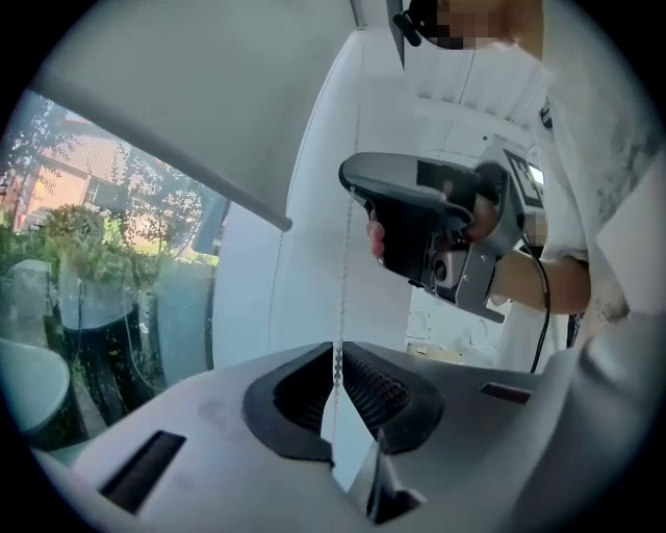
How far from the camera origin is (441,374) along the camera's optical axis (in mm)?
53

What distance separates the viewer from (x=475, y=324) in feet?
6.036

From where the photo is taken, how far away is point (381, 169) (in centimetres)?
10.4

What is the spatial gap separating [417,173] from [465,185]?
4.1 cm

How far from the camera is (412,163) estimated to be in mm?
96

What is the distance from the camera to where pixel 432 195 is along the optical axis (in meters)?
0.095

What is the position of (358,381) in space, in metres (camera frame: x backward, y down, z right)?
(-0.082, 0.069, 0.015)

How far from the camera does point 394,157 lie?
0.325ft

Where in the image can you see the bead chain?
(342, 261)

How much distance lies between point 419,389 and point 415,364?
19mm

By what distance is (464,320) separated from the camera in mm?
1951

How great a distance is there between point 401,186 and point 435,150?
2.357m

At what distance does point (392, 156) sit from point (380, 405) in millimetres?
159

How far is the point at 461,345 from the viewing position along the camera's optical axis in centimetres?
180.0

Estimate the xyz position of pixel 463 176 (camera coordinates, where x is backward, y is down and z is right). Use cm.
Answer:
(-9.0, -6.9, 9.9)
